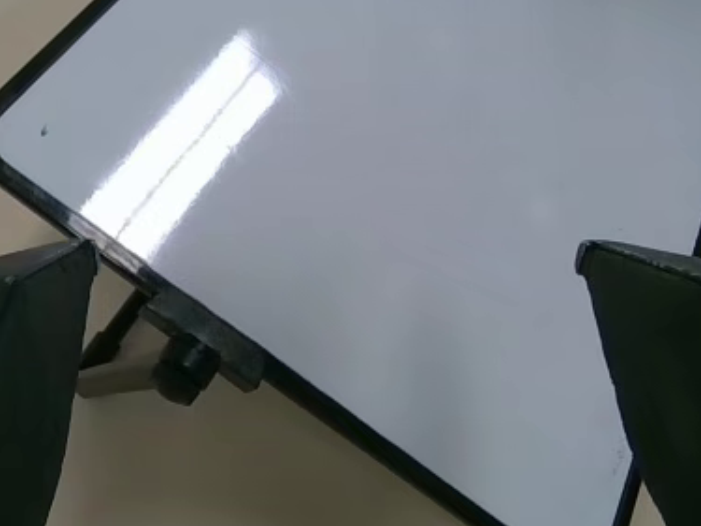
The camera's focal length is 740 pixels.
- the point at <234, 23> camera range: 7 inches
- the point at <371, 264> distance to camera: 7 inches
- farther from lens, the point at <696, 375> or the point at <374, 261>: the point at <374, 261>
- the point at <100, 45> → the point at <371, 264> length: 3 inches
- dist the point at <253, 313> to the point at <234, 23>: 3 inches
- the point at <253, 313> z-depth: 7 inches
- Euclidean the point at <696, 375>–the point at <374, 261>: 4 inches
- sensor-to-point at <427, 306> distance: 7 inches
